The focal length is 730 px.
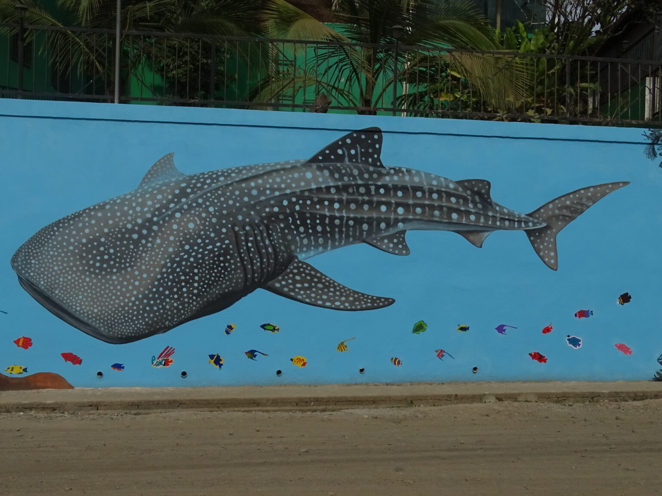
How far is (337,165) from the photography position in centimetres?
723

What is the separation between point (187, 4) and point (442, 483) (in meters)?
10.2

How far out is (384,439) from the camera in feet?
18.9

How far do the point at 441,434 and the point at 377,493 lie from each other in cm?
155

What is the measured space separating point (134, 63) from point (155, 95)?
9.40 ft

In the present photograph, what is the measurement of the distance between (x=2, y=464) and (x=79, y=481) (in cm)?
73

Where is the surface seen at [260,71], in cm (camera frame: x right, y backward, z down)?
(-88, -915, -220)

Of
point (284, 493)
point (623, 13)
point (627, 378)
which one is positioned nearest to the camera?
point (284, 493)

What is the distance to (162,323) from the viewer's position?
703 cm

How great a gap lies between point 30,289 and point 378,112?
6839mm

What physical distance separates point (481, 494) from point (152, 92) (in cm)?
571

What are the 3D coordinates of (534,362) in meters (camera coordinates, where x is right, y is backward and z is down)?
(2.07, -7.51, 1.17)

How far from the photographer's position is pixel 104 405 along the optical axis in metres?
6.58

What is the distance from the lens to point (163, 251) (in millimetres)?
7003

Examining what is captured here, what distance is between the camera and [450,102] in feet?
26.8

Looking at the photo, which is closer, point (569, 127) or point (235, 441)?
point (235, 441)

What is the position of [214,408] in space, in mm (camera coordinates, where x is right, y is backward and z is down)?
(-1057, -6647, 1460)

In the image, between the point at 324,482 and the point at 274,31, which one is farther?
the point at 274,31

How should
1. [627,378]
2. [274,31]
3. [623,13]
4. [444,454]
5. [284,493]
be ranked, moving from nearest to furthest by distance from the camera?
[284,493], [444,454], [627,378], [274,31], [623,13]

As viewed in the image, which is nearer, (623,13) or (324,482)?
(324,482)

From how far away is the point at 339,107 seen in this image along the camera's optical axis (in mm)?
7465

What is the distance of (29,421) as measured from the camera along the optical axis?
245 inches

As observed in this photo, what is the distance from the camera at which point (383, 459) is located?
522cm
